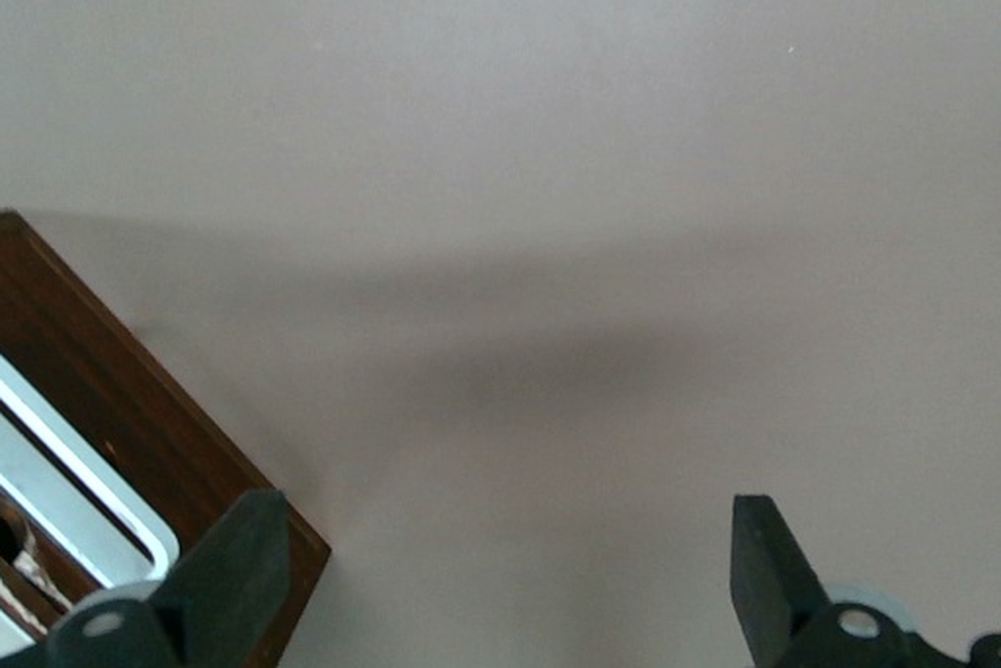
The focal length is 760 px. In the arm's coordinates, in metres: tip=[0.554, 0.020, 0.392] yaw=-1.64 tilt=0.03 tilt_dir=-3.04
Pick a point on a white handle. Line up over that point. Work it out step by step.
White handle: pixel (38, 452)
Going straight down, the gripper lands at: (536, 191)
Gap right in the picture ≈ -0.275 m
Gap up in the picture ≈ -0.118 m
Picture right, in the arm's axes = (cos(yaw), sin(yaw)) = (cos(-1.64), sin(-1.64)) = (-0.069, -0.998)
Picture up, in the arm's axes = (-sin(yaw), cos(yaw)) = (0.998, -0.069)
Move = gap right × picture right + gap up × picture up = -0.275 × (-0.069, -0.998) + (-0.118) × (0.998, -0.069) = (-0.099, 0.283) m
Target = tip + move = (0.554, 0.020) + (-0.099, 0.283) = (0.455, 0.303) m
Distance to move = √((-0.099)² + 0.283²) = 0.300 m
Already lined up (within 0.02 m)? 0.300 ≥ 0.02, so no
